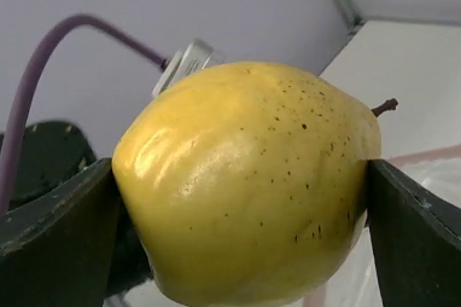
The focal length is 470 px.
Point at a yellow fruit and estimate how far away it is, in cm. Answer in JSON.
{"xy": [251, 180], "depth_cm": 11.5}
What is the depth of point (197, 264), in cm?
11.5
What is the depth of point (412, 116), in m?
0.732
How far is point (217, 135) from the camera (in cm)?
11.8
